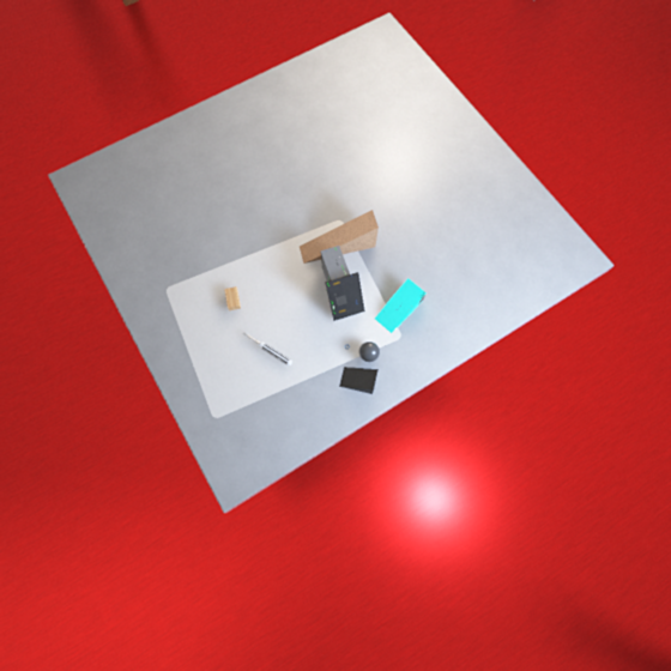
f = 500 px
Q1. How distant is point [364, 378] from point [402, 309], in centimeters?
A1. 17 cm

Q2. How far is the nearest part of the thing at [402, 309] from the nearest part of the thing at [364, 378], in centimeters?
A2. 9 cm

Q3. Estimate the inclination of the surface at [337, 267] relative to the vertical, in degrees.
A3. 90 degrees

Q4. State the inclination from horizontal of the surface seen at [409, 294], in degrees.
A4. 23 degrees

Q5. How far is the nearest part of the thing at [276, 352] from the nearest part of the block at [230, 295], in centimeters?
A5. 6 cm

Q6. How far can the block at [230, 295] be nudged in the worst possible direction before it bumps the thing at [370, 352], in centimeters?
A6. 27 cm

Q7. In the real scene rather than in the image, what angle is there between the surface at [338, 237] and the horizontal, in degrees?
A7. 27 degrees

